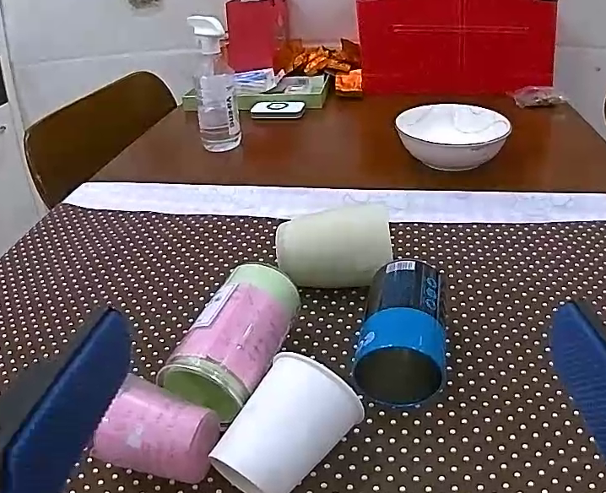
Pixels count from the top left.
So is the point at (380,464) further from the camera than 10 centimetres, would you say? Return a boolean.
true
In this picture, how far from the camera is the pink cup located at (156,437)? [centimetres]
31.2 centimetres
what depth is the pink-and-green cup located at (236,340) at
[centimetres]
37.0 centimetres
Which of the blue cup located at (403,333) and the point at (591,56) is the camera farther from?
the point at (591,56)
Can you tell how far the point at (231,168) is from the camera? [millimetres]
770 millimetres
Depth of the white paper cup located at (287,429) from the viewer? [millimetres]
311 millimetres
